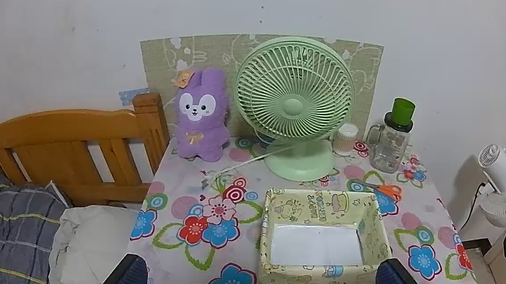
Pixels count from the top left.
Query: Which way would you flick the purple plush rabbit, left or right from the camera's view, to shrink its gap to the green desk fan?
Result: right
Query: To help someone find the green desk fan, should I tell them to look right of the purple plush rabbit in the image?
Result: yes
